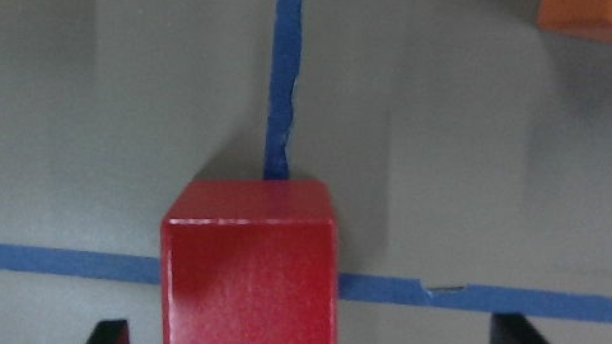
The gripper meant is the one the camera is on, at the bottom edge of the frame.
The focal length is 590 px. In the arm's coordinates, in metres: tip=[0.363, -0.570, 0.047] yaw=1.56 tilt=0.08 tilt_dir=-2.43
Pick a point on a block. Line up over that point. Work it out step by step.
Block: at (250, 283)
Going straight down, the gripper lands at: (305, 319)
Error right in the image ≈ -0.015 m
Error up in the image ≈ 0.011 m
Image right, in the arm's axes = (cos(yaw), sin(yaw)) = (cos(1.56), sin(1.56)) = (0.011, 1.000)
Image up, in the arm's axes = (-sin(yaw), cos(yaw)) = (-1.000, 0.011)
Move = error right × image right + error up × image up = -0.015 × (0.011, 1.000) + 0.011 × (-1.000, 0.011) = (-0.011, -0.015) m
Goal = tip + move = (0.363, -0.570) + (-0.011, -0.015) = (0.352, -0.585) m
Length of the move = √((-0.011)² + (-0.015)²) = 0.019 m
Lined up to begin with (within 0.02 m)? 0.019 < 0.02, so yes
